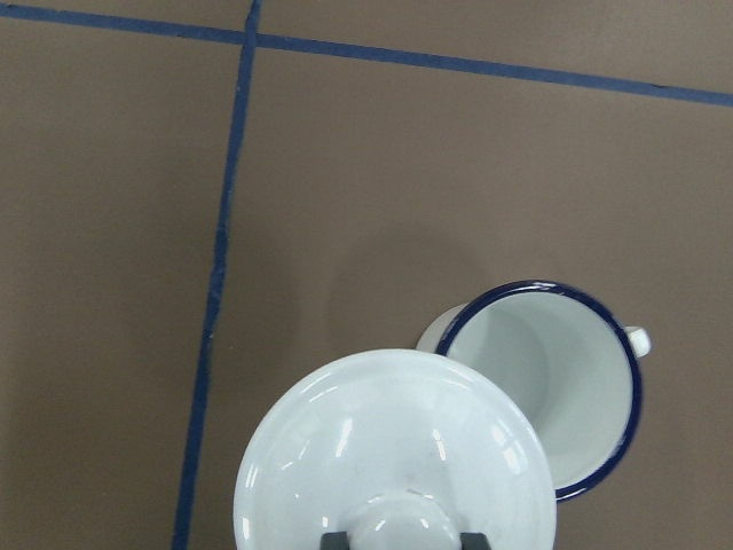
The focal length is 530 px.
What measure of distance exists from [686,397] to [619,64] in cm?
24.4

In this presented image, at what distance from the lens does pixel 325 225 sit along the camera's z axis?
0.365 m

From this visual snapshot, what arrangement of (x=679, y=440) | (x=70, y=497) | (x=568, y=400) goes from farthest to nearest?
(x=679, y=440), (x=70, y=497), (x=568, y=400)

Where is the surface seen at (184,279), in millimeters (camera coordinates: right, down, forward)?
(-121, 1, 355)

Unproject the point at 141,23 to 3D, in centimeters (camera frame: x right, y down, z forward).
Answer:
(-15.6, -17.6, 36.7)

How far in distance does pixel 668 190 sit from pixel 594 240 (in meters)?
0.067

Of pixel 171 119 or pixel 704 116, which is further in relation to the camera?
pixel 704 116

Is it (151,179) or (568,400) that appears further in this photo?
(151,179)

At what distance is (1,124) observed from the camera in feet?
1.165

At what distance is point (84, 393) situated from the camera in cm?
34.4

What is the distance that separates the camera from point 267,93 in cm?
36.9

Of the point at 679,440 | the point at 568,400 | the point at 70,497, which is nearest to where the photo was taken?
the point at 568,400

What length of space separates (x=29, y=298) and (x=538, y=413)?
33.6 cm

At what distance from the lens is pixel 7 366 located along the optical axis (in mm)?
343

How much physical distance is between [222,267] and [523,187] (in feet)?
0.710

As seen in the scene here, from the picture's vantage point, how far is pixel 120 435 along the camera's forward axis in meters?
0.343

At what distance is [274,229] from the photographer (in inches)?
14.27

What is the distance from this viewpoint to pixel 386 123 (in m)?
0.374

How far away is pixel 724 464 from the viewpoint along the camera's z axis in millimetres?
369

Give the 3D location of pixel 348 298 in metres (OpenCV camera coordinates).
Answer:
(-0.012, 0.014, 0.362)

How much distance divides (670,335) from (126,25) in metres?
0.436

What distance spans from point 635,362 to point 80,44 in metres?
0.399

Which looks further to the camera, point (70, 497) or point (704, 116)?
point (704, 116)
